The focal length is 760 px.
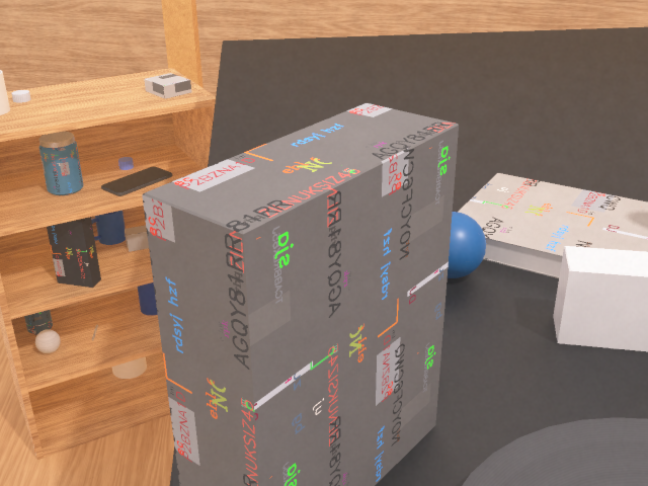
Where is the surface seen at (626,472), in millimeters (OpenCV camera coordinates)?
(173, 132, 440)

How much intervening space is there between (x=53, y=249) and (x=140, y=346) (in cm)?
32.3

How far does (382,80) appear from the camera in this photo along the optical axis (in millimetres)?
1207

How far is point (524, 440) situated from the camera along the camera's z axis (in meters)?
0.446

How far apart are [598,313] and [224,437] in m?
0.319

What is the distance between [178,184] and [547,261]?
41.7 cm

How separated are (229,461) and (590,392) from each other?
0.915ft

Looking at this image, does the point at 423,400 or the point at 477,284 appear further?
the point at 477,284

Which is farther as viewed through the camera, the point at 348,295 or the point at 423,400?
the point at 423,400

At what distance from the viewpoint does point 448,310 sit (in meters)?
0.612

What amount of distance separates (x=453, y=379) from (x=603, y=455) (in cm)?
11.8

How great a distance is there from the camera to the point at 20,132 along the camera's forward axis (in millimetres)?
1471

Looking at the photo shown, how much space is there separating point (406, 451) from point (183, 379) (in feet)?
0.565

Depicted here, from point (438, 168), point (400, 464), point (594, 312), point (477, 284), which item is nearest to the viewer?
point (438, 168)

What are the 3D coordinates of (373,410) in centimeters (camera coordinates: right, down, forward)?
(2.7, 9.1, 41.5)

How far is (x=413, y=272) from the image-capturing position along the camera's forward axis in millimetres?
405

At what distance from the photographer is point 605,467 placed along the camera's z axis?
44.1cm

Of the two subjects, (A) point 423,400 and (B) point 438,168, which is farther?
(A) point 423,400

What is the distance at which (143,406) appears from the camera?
1.938m

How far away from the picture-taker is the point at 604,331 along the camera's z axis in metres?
0.558

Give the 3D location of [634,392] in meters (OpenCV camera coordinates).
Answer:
(0.211, 0.101, 0.520)

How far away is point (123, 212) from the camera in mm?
1962

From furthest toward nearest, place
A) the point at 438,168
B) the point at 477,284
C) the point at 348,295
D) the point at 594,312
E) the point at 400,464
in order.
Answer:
1. the point at 477,284
2. the point at 594,312
3. the point at 400,464
4. the point at 438,168
5. the point at 348,295
